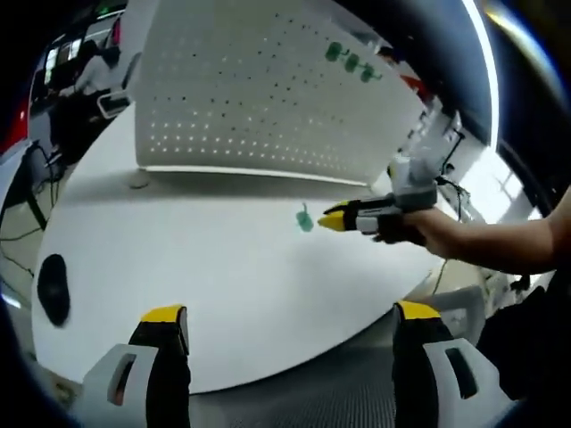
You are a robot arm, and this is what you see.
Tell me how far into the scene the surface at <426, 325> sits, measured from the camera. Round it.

7 cm

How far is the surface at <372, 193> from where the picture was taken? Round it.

61 cm

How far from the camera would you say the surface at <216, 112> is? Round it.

28 cm

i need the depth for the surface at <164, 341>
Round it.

6 cm

